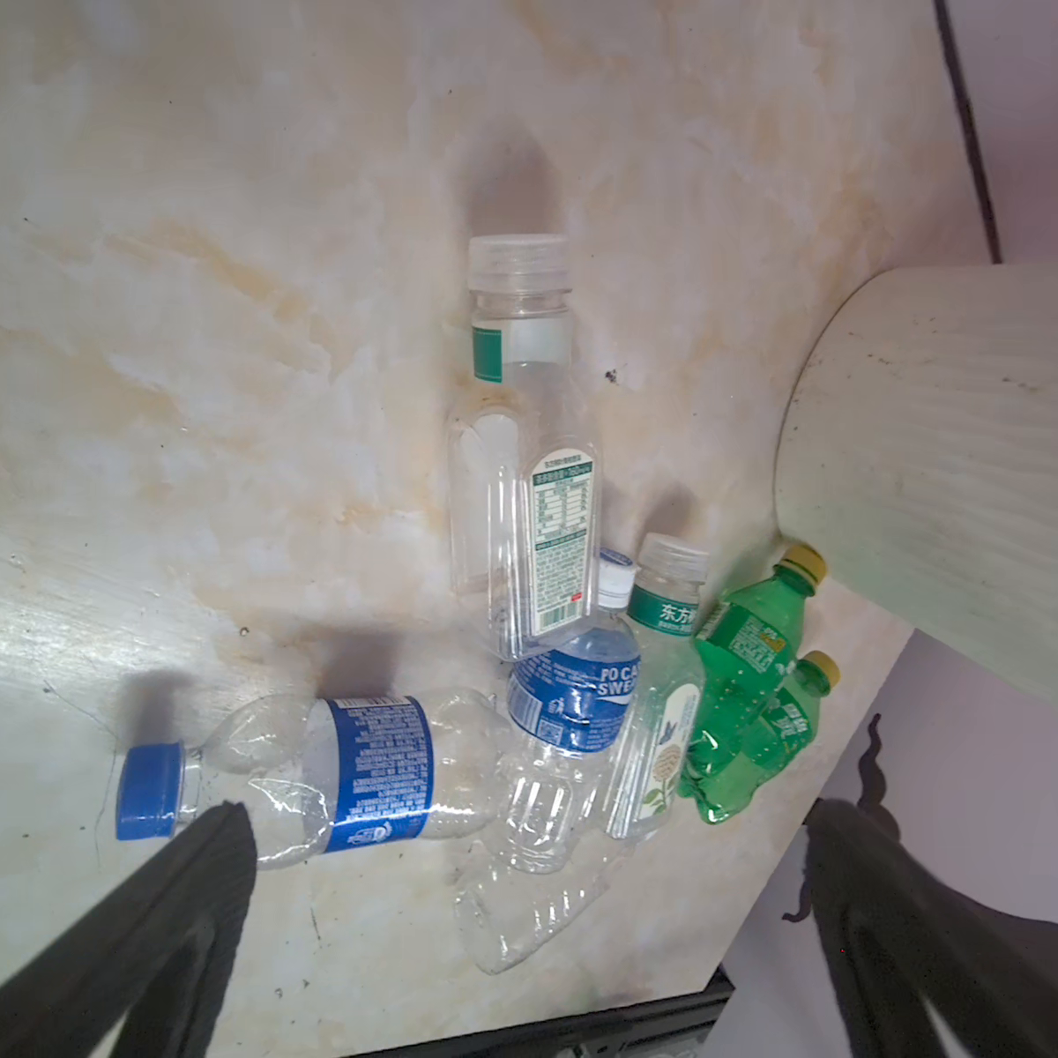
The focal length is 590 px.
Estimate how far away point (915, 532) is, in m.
0.34
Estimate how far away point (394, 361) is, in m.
0.24
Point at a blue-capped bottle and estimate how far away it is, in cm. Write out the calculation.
Position in the image: (570, 685)
Edges: (522, 869), (610, 550)
Size in pixels = sqrt((610 - 522)^2 + (869 - 550)^2) = 331 px
Real size: about 16.5 cm
Depth = focal length * real size / size in pixels = 590 * 16.5 / 331 = 29.4 cm
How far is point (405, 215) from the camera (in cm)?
22.8
